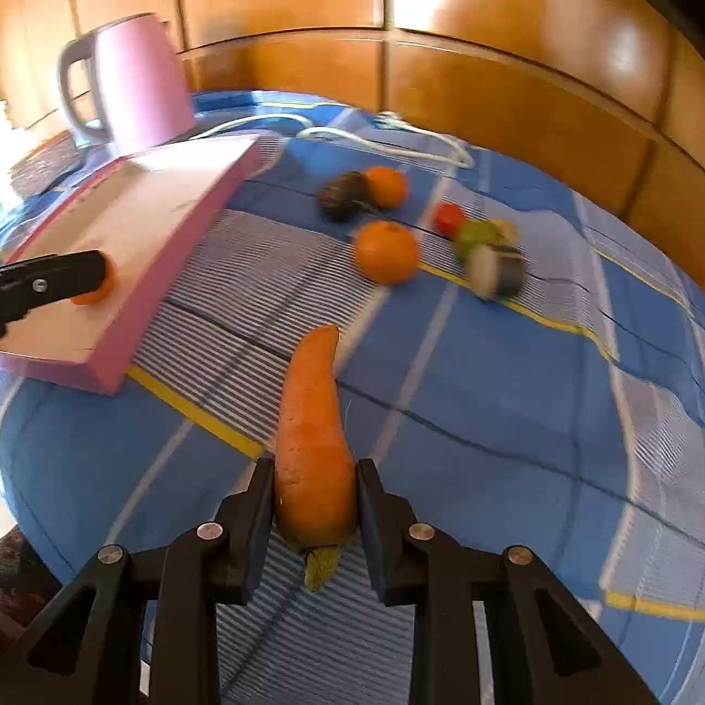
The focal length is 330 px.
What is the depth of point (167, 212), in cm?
24.1
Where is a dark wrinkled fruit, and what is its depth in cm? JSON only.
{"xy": [344, 194], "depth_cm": 20.9}
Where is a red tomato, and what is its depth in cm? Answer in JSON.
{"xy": [449, 216], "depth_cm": 20.6}
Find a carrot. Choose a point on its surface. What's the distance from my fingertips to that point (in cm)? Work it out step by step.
Where the fingertips would meet: at (316, 470), depth ~ 12.9 cm
Carrot: at (314, 478), depth ~ 10.0 cm
Forward = object depth - fingertip depth = 10.0 - 12.9 = -2.9 cm
Right of the fingertips ~ -0.1 cm
Down from the fingertips ~ -0.6 cm
Distance = sqrt(forward**2 + right**2 + down**2) = sqrt((-2.9)**2 + (-0.1)**2 + (-0.6)**2) = 3.0 cm
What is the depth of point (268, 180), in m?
0.27
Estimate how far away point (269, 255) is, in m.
0.20
